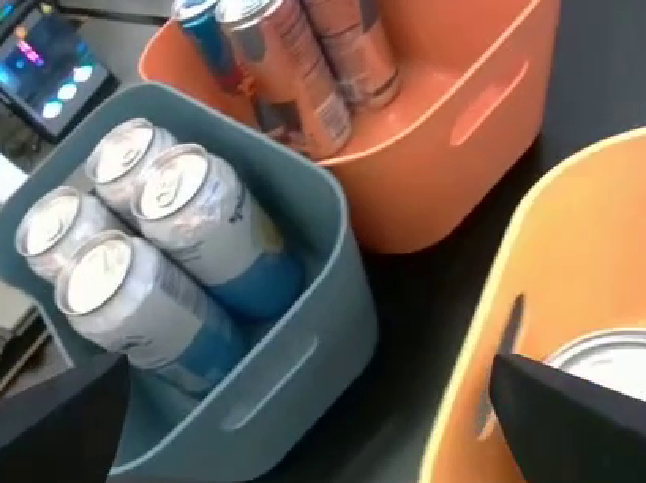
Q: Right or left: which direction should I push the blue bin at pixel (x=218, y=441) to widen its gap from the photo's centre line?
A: Left.
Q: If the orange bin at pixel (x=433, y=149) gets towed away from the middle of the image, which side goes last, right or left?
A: Left.
